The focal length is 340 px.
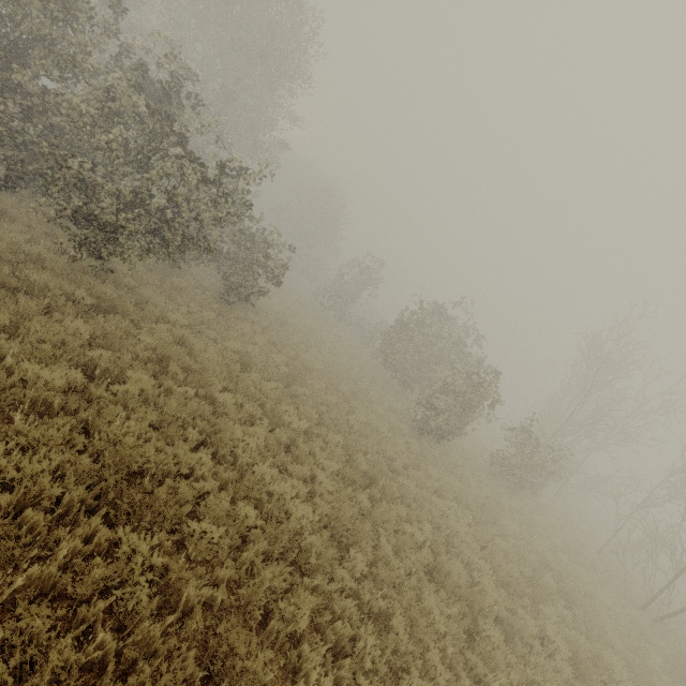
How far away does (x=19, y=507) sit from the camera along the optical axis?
400 centimetres

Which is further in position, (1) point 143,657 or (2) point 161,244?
(2) point 161,244

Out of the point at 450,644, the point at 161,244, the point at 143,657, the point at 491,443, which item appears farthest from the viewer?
the point at 491,443

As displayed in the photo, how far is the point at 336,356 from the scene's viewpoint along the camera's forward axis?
20.2m

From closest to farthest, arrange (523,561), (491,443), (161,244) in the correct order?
(161,244) → (523,561) → (491,443)

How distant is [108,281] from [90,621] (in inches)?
385

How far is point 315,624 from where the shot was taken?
16.7 feet

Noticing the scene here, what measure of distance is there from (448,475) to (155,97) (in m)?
16.7

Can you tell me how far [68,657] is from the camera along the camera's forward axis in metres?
3.05

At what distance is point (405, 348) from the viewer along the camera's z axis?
21750mm

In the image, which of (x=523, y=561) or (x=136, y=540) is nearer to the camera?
(x=136, y=540)

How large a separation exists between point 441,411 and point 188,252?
1304 cm

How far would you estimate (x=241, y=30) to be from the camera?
17.7 m

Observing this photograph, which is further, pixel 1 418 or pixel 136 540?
pixel 1 418

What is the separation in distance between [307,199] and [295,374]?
3376 cm

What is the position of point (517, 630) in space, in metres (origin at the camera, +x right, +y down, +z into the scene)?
(3.71, 6.12, 7.30)

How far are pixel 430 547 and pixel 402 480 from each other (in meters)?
2.06

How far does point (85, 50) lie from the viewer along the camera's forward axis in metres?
9.29

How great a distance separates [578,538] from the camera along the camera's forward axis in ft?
59.1

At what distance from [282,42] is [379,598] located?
26.6 m

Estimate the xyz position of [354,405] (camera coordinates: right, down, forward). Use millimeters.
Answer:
(452, 2521, 13789)

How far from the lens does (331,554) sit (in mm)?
5730

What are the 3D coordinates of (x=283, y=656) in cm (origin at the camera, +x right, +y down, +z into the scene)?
(-77, 405, 443)
